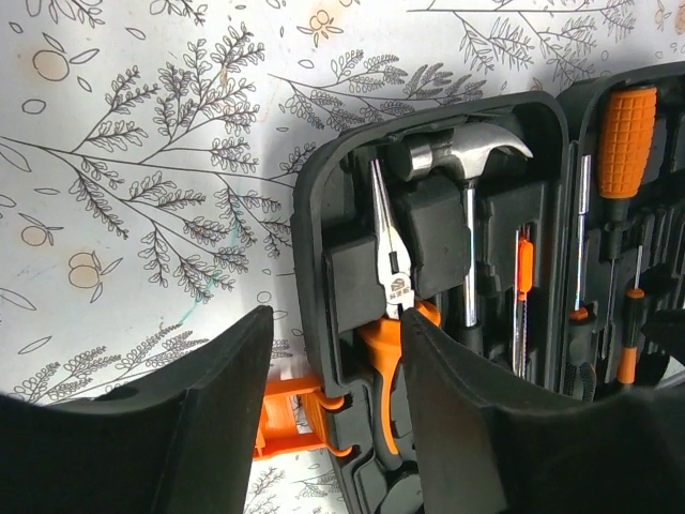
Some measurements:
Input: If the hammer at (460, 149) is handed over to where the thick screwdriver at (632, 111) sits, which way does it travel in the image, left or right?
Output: Right
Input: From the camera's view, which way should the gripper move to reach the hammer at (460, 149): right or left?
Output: Right
